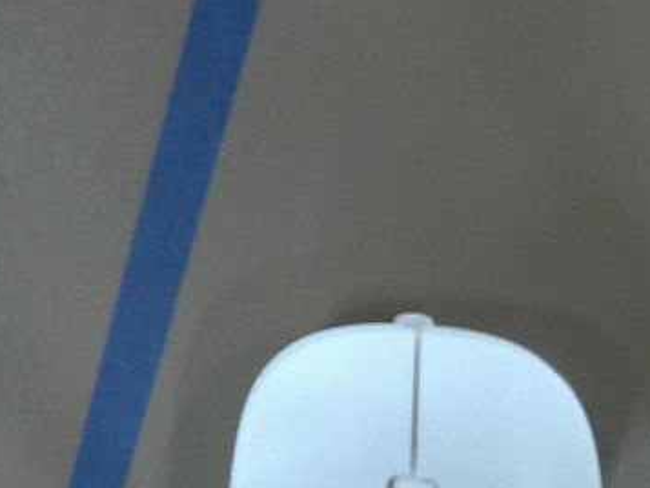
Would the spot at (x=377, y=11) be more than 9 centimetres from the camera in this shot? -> yes
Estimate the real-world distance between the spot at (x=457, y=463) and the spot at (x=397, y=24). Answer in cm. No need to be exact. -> 7
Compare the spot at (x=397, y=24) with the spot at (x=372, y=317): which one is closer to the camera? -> spot at (x=397, y=24)
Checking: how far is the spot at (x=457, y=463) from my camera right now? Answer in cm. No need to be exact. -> 14
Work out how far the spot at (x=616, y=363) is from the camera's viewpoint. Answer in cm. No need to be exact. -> 15
